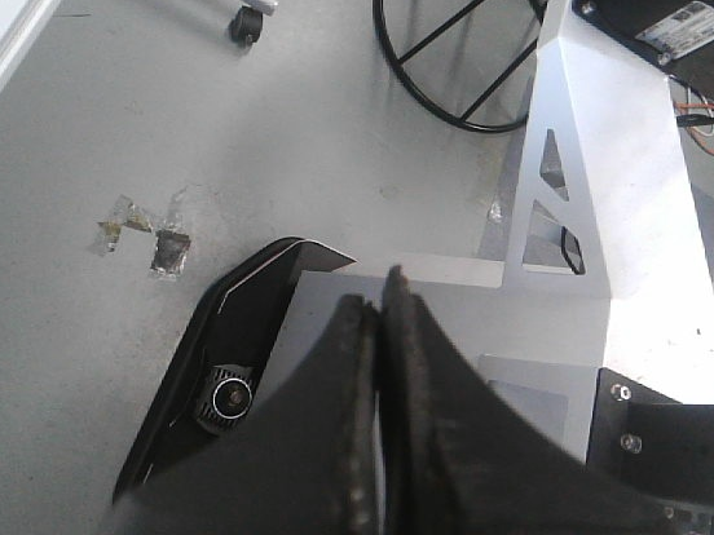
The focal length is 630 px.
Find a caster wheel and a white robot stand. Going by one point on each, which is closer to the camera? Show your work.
Caster wheel: pixel (243, 26), depth: about 102.4 cm
White robot stand: pixel (604, 173), depth: about 44.2 cm
Depths: 44.2 < 102.4
Answer: white robot stand
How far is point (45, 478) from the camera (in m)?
0.816
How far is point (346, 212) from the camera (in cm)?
106.9
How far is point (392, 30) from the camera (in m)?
1.243
